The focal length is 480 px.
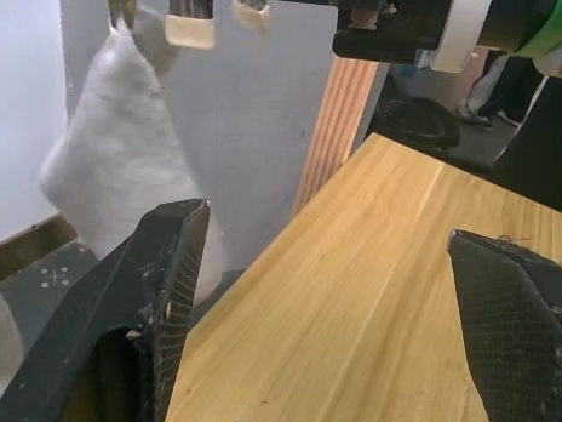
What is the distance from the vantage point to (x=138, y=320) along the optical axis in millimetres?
62

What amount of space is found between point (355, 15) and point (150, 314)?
110 mm

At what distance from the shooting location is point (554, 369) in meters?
0.064

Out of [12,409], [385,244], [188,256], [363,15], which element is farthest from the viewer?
[385,244]

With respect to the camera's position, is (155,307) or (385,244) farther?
(385,244)

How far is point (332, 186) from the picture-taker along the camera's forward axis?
56.0 cm

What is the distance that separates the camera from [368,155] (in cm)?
63.3

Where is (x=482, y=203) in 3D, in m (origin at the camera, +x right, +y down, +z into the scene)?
(0.242, -0.010, 0.562)

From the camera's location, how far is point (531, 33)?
0.442ft

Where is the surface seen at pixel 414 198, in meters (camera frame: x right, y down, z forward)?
(0.156, -0.015, 0.551)

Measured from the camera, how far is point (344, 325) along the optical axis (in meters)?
0.375

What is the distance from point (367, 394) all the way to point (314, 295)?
3.76 inches

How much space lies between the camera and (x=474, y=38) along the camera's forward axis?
0.138m

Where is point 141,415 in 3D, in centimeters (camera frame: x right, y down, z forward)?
(-1.9, 2.8, 6.6)

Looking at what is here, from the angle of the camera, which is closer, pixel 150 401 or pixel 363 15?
pixel 150 401

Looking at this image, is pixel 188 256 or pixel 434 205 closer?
pixel 188 256

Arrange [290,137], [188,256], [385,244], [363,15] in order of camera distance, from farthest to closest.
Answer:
1. [290,137]
2. [385,244]
3. [363,15]
4. [188,256]

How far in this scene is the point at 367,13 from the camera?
0.136 metres

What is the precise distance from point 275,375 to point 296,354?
24 mm

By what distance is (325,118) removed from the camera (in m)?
0.605

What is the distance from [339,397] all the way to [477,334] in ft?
0.846

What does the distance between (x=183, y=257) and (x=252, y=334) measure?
0.961 ft

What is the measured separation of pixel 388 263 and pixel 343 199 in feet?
0.376
